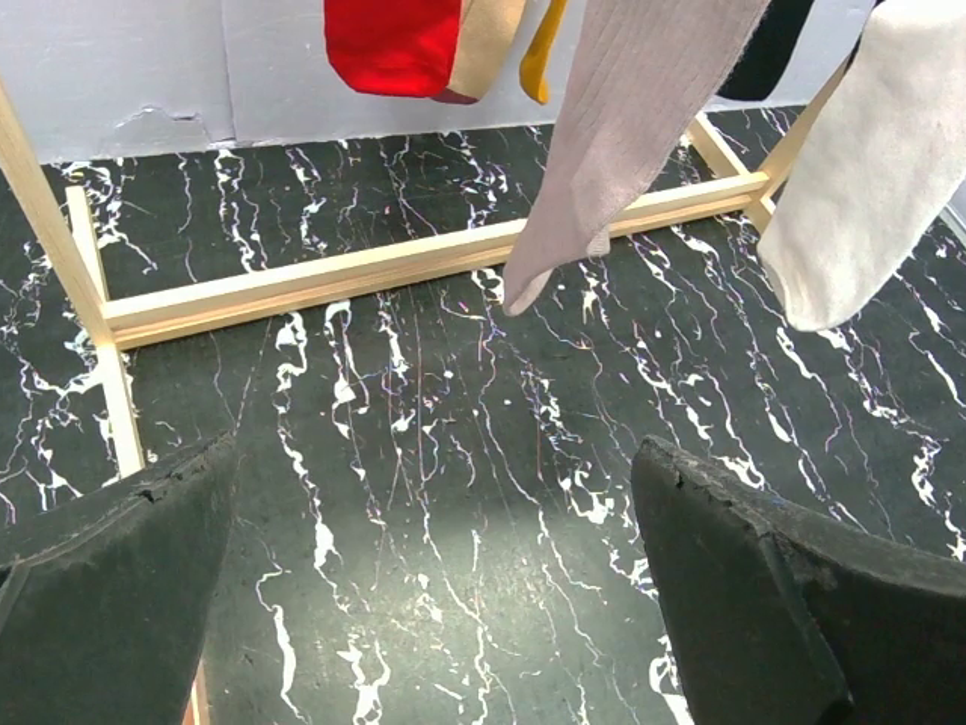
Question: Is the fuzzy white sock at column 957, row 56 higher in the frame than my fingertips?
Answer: yes

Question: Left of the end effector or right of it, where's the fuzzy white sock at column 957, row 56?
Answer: right

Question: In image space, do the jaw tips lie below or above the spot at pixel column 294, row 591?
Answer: above

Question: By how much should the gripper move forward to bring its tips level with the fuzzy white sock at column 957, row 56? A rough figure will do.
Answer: 0.17 m

